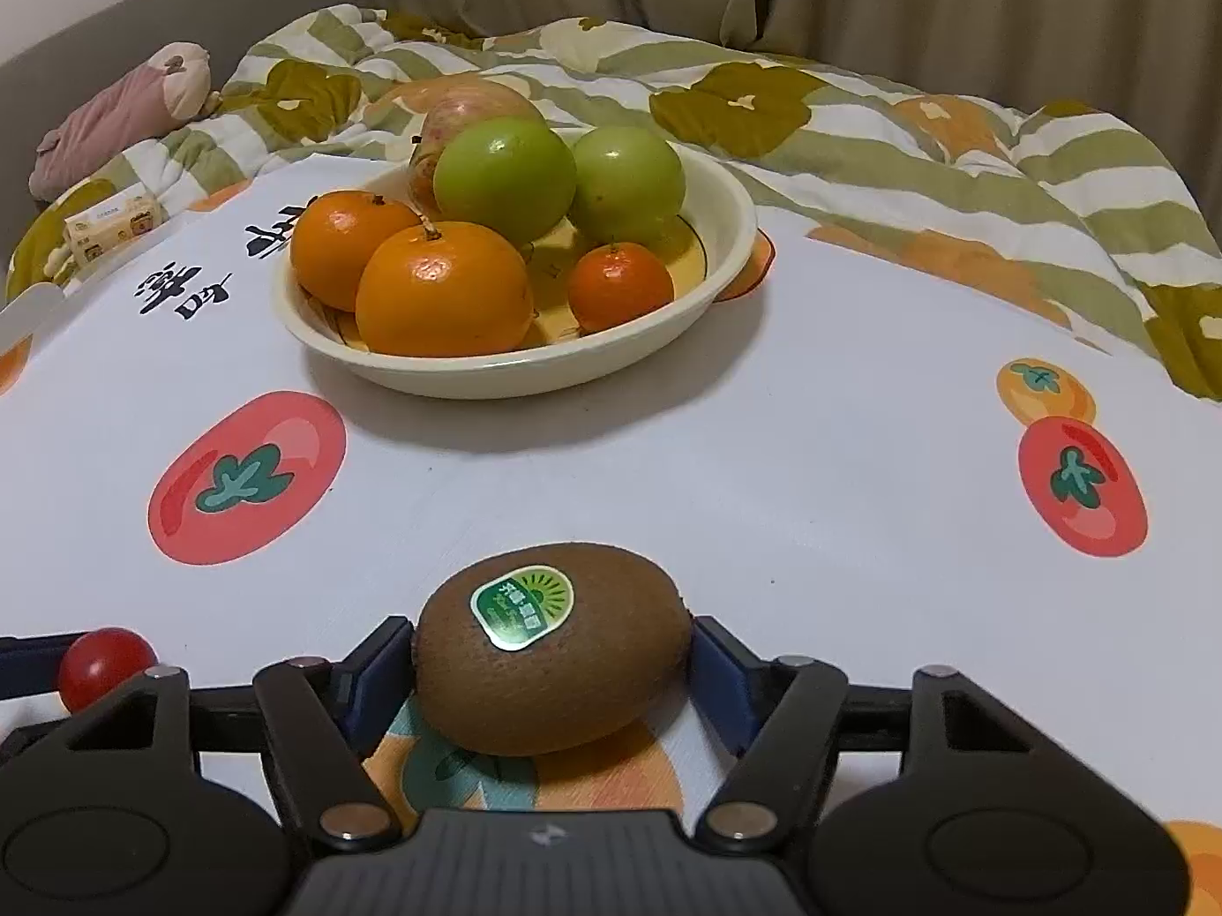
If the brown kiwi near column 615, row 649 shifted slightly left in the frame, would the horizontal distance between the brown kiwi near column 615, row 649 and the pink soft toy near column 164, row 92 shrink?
Yes

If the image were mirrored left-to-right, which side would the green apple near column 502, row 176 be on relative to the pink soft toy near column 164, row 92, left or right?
Left

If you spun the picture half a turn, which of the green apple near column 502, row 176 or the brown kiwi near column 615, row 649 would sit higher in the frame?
The brown kiwi

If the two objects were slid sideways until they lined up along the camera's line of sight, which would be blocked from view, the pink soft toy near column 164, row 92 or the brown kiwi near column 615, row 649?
The pink soft toy

